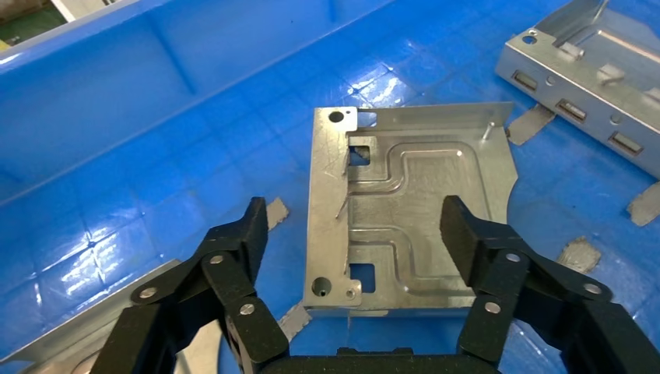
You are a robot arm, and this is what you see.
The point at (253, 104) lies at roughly 0.35 m from the camera.
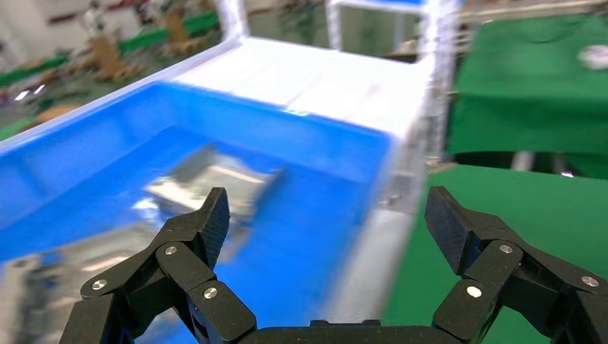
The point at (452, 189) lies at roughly 0.74 m from the camera.
